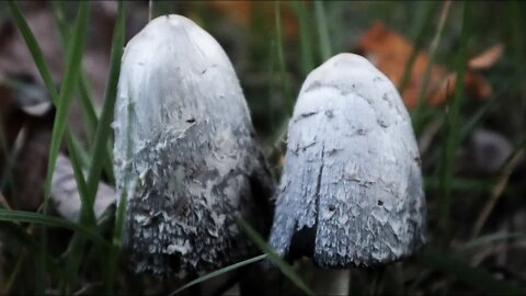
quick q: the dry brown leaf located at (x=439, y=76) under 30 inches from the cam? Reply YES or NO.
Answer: YES
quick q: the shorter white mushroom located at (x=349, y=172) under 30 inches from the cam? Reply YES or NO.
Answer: YES
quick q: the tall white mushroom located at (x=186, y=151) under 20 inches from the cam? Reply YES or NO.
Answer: YES
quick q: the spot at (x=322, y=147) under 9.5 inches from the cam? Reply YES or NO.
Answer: NO
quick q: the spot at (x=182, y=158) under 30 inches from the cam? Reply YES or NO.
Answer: YES
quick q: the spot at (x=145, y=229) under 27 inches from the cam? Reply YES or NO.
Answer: YES
